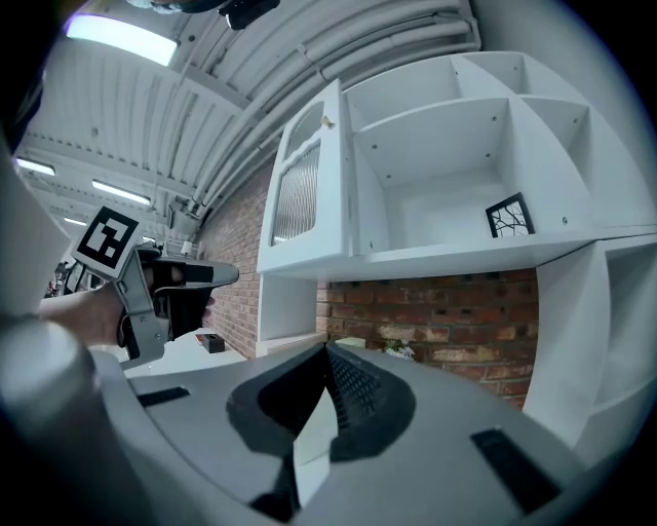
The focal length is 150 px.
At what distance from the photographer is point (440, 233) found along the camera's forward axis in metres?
0.38

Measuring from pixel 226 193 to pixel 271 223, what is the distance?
2227 mm

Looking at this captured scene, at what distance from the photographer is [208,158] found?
1.54m

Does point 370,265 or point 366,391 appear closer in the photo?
point 366,391

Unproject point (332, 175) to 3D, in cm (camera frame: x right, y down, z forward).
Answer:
(0.5, -15.5, 25.1)

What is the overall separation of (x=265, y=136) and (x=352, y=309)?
63.66 inches

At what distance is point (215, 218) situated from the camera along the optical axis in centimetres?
215.2

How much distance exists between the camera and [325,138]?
28.5cm

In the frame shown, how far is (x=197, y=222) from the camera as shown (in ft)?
8.29

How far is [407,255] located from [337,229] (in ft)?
0.35

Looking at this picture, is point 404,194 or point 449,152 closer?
point 449,152

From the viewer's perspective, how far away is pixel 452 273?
1.133 ft

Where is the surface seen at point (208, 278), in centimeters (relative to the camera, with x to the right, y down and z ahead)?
(-13.1, 1.7, 14.4)

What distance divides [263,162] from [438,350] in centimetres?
198.9

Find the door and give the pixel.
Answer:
(307, 195)

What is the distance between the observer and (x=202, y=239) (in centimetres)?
245.2

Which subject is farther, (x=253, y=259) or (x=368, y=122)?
(x=253, y=259)

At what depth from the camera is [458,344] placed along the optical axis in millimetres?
338
